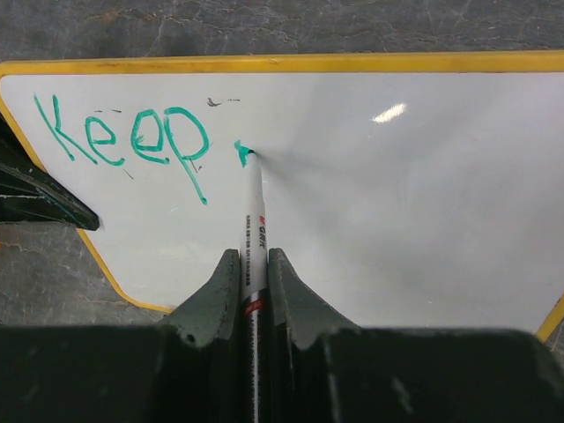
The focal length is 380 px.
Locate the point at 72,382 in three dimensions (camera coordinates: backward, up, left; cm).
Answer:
(-3.1, -1.4, 1.7)

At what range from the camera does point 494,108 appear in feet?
0.456

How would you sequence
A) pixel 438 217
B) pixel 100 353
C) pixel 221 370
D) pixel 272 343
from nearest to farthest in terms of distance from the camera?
pixel 100 353, pixel 221 370, pixel 272 343, pixel 438 217

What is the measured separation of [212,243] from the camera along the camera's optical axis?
231 mm

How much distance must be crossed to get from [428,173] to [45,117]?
0.630 ft

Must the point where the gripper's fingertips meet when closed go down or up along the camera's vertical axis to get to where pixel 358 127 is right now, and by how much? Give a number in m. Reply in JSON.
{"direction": "up", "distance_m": 0.052}

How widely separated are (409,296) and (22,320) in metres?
0.378

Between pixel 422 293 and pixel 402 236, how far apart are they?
4.6 centimetres

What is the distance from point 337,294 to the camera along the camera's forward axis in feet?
0.775

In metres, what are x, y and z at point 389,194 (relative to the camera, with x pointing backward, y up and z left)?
(-0.175, 0.008, -0.048)

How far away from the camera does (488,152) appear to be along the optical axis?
0.151 metres

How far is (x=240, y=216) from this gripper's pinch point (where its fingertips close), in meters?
0.063

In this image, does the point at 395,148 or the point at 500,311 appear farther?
the point at 500,311

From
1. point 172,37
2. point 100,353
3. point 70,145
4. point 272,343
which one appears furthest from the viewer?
point 172,37

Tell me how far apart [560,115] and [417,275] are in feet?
0.330

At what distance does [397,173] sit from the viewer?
0.544 feet

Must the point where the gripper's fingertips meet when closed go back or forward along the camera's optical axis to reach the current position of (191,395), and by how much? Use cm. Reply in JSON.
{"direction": "back", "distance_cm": 9.5}

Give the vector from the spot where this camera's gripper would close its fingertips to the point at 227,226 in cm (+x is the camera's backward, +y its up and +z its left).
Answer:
(-6.7, 0.9, 2.2)

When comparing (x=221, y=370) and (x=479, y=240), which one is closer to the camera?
(x=221, y=370)

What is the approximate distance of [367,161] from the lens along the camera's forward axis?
165mm

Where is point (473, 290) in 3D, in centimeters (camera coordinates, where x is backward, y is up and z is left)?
(-20.3, -4.1, -10.0)

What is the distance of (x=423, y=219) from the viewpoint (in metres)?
0.180

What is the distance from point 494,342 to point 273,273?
0.277 feet

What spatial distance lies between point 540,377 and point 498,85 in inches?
4.99

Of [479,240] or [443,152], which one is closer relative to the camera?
[443,152]

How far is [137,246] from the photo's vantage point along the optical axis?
0.833 ft

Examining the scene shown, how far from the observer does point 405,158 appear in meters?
0.160
